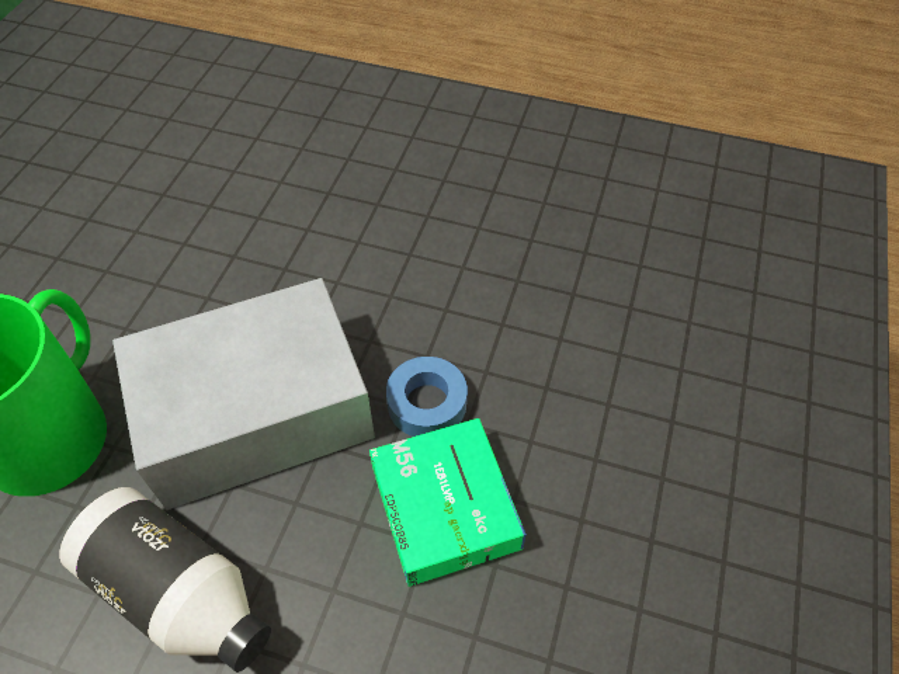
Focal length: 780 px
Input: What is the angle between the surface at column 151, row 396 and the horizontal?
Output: 0 deg
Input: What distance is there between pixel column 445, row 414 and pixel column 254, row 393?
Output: 0.134 m
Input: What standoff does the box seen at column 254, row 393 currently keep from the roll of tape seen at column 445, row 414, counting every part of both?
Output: 0.016 m
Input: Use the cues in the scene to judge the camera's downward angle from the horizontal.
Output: 55 deg
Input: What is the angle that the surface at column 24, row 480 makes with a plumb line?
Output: 2 deg
